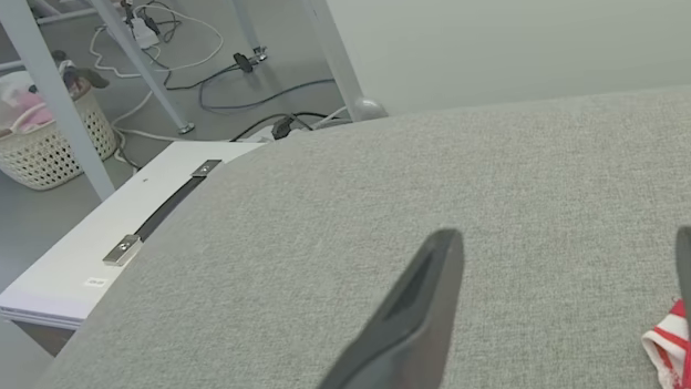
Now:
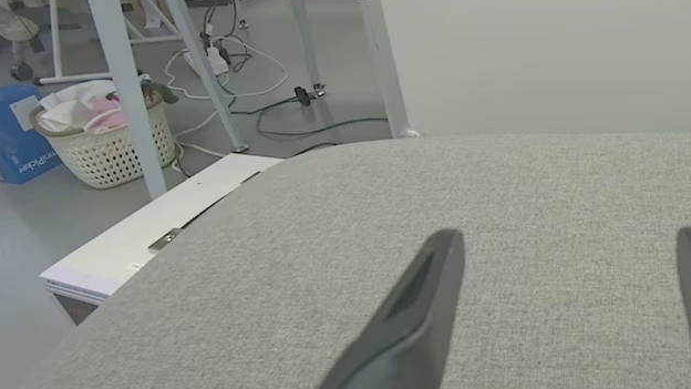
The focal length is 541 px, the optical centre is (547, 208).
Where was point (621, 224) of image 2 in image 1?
[614, 214]
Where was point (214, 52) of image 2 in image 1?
[139, 23]
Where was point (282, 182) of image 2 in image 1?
[233, 192]
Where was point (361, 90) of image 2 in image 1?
[306, 50]
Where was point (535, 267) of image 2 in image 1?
[527, 277]
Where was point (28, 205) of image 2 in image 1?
out of view
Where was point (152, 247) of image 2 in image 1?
[107, 259]
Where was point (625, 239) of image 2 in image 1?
[620, 233]
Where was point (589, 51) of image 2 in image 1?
out of view
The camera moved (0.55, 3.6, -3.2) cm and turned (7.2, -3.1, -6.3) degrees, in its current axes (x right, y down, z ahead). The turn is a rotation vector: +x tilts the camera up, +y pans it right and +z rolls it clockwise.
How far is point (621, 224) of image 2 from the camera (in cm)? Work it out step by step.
In image 1: (614, 214)
Lens distortion: small
Corrected for the turn = (614, 214) rotated by (-7.2, 3.1, 6.3) degrees = (640, 292)
Shift in y = 292 - 224 = 68 px
Pixels from centre = 292 - 208 = 84 px
Depth = (focal length * move down - pixels from centre * move ahead) / shift = (541 * 3.6 - 84 * (-3.2)) / 68 = (1947.6 - (-268.8)) / 68 = 2216.4 / 68 = 32.6 cm
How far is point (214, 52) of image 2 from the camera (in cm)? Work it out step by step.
In image 1: (139, 23)
Lens distortion: too large to triangulate
Depth ~ 184.4 cm
